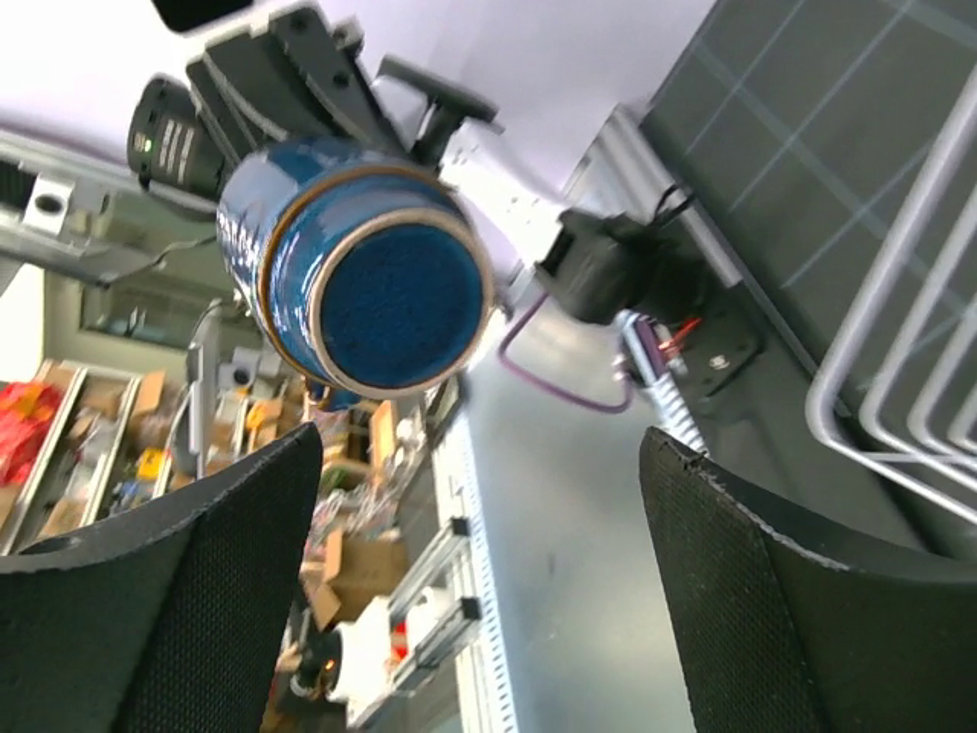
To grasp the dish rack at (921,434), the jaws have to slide right.
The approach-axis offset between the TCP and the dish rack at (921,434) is 0.109 m.
